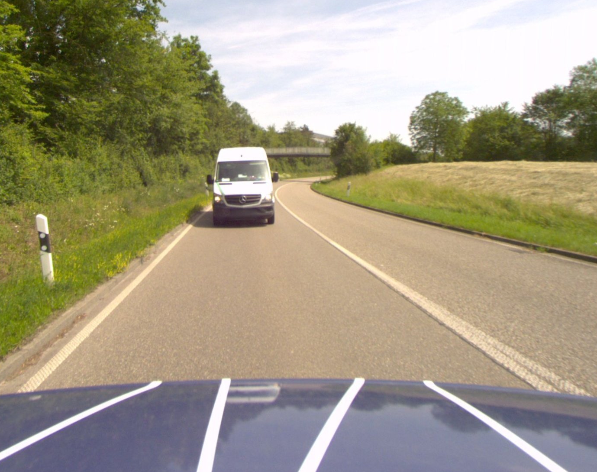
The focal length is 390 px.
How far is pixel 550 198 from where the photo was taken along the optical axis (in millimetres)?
15923

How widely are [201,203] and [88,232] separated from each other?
790 cm

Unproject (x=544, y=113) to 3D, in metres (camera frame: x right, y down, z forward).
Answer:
(29.69, -15.64, 54.00)

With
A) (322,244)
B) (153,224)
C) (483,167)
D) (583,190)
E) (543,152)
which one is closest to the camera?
(322,244)

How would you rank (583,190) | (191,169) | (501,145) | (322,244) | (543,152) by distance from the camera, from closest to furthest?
(322,244)
(583,190)
(191,169)
(543,152)
(501,145)

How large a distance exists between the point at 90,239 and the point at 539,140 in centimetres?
5964

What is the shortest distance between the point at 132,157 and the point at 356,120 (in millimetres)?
44761

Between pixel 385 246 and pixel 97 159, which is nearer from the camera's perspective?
pixel 385 246

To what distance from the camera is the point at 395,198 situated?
2247 centimetres

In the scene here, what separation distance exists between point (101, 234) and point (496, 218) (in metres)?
12.3

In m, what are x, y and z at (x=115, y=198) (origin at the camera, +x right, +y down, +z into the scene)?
(-7.66, -1.51, 15.21)

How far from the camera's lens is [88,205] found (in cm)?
1199

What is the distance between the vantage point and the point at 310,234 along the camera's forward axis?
10861 millimetres

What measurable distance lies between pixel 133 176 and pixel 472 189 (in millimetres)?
16748

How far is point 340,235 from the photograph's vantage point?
10.9 m

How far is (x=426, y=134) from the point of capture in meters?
58.0

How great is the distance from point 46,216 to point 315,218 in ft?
29.7

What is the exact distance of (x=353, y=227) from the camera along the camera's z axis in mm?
12504

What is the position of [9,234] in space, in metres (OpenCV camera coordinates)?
(-6.26, 0.02, 7.58)

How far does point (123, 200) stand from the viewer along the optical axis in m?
15.8

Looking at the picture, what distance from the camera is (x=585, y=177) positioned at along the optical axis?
58.7ft

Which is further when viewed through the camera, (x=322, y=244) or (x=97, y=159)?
(x=97, y=159)

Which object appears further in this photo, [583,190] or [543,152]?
[543,152]
